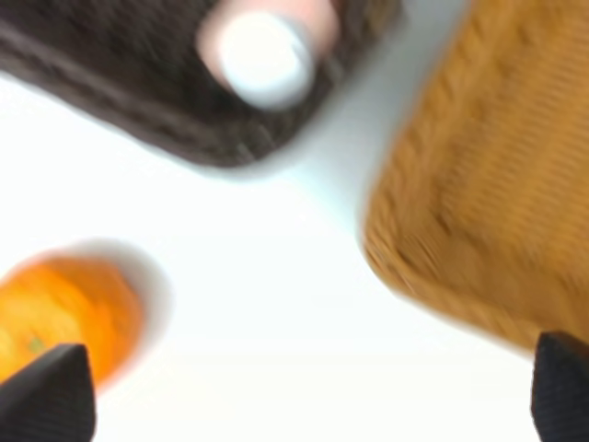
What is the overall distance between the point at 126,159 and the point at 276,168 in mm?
74

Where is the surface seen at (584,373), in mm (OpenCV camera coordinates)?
(52, 26, 99)

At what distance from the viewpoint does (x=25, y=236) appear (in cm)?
27.7

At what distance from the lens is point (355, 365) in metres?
0.288

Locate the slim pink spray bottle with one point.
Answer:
[268,47]

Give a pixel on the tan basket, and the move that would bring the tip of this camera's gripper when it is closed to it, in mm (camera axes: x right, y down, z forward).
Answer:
[479, 203], offset (89, -41, 160)

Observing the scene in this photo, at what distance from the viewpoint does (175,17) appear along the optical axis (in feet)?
0.890

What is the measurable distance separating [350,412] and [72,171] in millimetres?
186

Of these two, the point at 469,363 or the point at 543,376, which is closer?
the point at 543,376

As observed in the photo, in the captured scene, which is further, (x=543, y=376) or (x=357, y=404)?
(x=357, y=404)

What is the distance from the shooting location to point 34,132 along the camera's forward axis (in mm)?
273

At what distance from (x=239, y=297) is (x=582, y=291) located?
0.566 feet

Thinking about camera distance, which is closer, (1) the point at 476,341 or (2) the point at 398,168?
(2) the point at 398,168

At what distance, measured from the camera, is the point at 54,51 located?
0.627 feet

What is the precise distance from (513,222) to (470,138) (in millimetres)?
48

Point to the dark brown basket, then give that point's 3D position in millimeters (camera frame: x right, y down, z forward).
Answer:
(111, 83), at (-63, -50, 196)

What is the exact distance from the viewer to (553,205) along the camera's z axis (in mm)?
280

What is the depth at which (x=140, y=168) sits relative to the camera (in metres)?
0.276

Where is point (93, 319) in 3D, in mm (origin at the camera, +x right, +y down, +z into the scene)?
(-88, 42, 248)

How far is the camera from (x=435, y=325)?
0.943 feet
